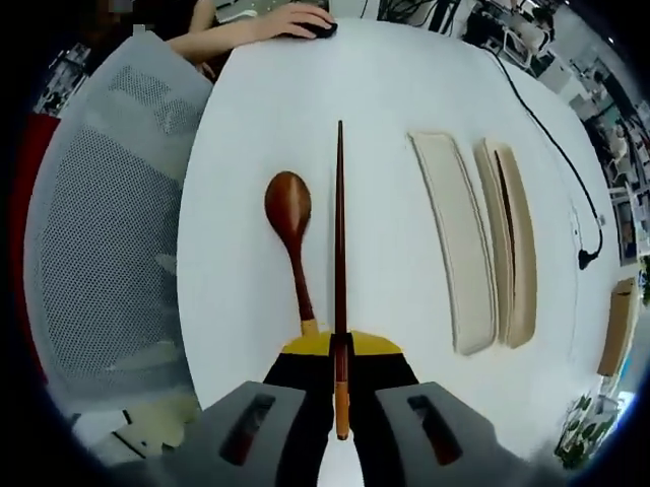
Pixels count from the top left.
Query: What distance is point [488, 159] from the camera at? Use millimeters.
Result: Somewhere near 189 mm.
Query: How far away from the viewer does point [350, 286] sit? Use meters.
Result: Roughly 0.172 m from the viewpoint.
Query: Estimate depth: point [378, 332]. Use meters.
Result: Roughly 0.166 m from the viewpoint.
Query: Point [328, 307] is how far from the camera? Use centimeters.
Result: Around 16.9 cm.
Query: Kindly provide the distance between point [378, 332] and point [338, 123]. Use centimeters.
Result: Estimated: 20.4 cm.
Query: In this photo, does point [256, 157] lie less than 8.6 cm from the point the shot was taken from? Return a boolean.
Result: False
